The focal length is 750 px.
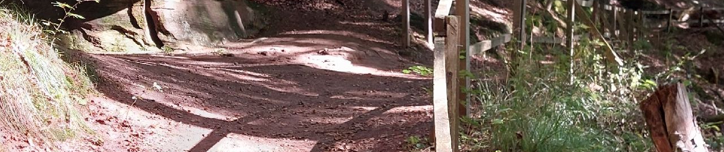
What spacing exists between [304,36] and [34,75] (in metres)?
7.57

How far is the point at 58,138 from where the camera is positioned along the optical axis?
16.6 ft

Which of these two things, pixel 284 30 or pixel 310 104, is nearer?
pixel 310 104

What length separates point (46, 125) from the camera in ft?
16.8

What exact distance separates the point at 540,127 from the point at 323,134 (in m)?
2.13

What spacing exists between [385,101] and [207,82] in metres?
1.95

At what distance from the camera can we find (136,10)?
11.8 meters

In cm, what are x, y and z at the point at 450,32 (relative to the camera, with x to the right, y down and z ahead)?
(52, -26, 439)

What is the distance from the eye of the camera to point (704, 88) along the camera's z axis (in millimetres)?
14024

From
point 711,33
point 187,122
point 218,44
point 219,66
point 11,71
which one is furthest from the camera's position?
point 711,33

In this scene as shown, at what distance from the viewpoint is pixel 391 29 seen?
45.6ft

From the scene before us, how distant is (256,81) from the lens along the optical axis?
8844 millimetres

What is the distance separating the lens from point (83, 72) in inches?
253

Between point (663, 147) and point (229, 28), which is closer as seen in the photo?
point (663, 147)

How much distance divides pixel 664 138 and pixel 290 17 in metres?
11.2

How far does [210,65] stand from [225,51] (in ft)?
5.98

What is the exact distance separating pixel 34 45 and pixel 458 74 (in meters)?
3.19

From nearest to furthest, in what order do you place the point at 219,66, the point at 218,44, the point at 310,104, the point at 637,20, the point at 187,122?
the point at 187,122 < the point at 310,104 < the point at 219,66 < the point at 218,44 < the point at 637,20

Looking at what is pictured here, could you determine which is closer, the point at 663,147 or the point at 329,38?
the point at 663,147

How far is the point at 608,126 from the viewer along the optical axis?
6078 mm

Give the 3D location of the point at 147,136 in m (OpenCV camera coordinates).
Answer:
(-1.60, 0.46, 5.75)

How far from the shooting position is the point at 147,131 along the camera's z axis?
5.88 m

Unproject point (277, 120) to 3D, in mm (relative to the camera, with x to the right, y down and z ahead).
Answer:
(-772, 412, 7020)
